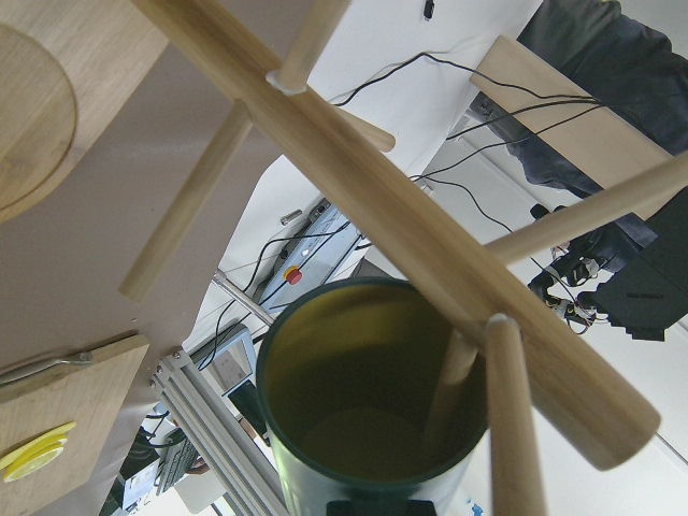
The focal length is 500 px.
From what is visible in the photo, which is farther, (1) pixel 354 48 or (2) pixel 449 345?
(1) pixel 354 48

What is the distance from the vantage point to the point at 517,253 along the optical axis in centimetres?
15.9

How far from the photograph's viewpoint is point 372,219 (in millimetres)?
160

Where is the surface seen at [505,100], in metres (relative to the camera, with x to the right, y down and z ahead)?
(0.289, -0.288, 0.897)

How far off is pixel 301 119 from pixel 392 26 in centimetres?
53.7

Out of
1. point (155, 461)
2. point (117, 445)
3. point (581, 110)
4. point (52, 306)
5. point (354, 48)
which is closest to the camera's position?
point (52, 306)

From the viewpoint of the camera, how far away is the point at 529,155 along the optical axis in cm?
119.4

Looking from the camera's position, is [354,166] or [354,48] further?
[354,48]

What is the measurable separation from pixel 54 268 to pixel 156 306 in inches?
6.10

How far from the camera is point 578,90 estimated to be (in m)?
0.840

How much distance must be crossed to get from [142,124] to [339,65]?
356 mm

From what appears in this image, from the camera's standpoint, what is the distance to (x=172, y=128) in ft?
1.126

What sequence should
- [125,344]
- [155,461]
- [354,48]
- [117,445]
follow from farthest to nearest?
[155,461], [117,445], [354,48], [125,344]

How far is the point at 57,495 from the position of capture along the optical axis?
0.653m

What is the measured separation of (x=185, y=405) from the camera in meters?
0.593

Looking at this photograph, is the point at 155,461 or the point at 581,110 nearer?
the point at 581,110

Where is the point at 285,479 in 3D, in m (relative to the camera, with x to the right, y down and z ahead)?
(-0.017, 0.064, 0.147)

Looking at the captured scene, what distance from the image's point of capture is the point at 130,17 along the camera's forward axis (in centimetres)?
25.5

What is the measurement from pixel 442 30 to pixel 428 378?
0.679 metres

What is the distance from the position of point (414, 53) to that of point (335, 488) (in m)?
0.704

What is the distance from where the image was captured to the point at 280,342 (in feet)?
0.534

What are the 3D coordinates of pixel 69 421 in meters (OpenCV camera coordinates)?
(-0.288, 0.169, 0.523)

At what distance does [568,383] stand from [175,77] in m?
0.285
